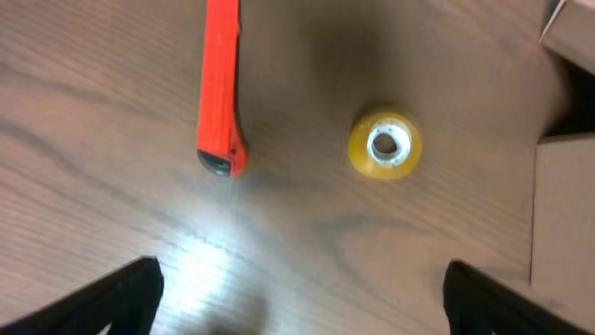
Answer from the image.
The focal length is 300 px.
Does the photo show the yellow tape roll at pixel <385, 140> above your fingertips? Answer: Yes
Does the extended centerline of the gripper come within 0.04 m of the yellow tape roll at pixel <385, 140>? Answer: No
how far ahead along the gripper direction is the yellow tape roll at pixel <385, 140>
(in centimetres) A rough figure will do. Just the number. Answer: 17
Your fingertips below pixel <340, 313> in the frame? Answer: No
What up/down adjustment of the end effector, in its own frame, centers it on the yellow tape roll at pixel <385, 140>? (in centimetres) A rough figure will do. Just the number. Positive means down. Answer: 2
